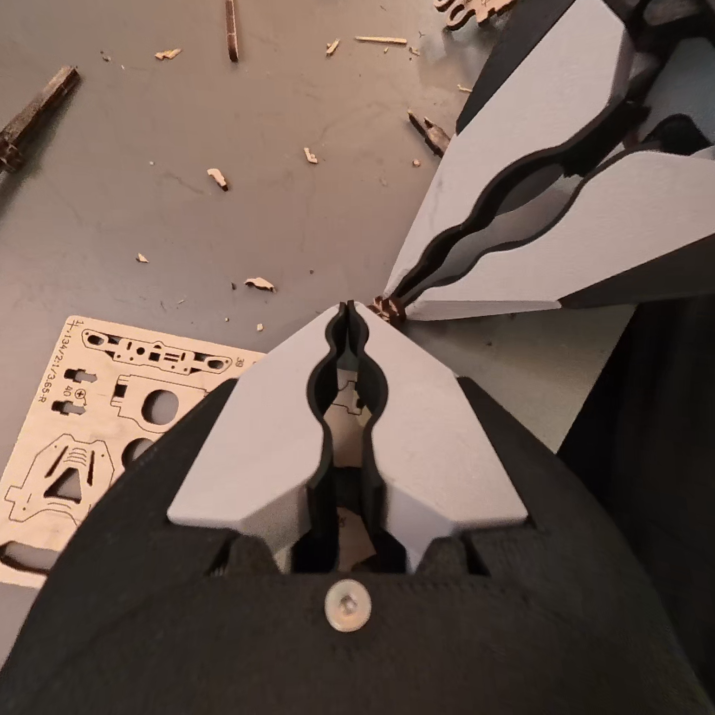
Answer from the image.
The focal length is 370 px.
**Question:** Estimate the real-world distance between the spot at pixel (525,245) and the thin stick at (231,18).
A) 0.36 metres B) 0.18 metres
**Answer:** B

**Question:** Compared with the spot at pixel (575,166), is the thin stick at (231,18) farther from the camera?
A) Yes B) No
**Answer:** A

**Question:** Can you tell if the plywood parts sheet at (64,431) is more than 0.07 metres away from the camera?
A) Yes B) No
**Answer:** A

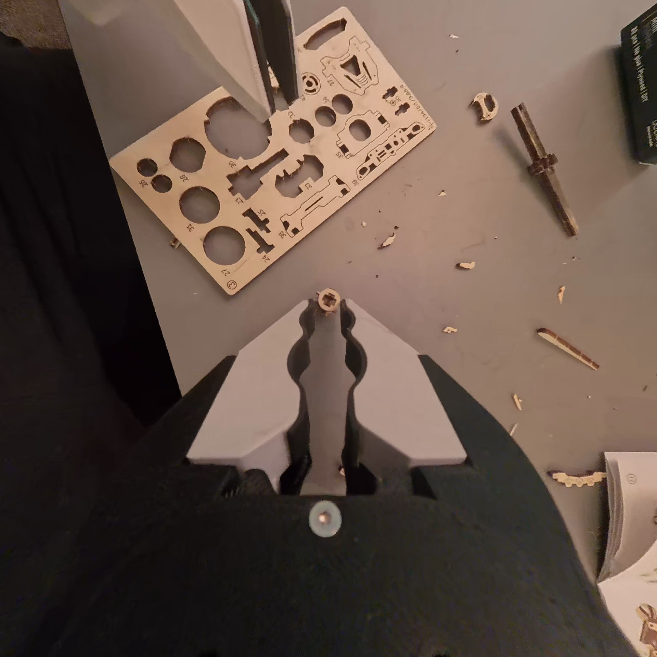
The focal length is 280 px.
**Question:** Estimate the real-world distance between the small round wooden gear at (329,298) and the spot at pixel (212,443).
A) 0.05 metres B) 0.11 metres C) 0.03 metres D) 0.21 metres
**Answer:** B

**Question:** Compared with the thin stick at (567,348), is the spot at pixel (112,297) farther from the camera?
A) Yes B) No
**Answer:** B

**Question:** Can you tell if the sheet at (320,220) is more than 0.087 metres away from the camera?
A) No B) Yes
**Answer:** B

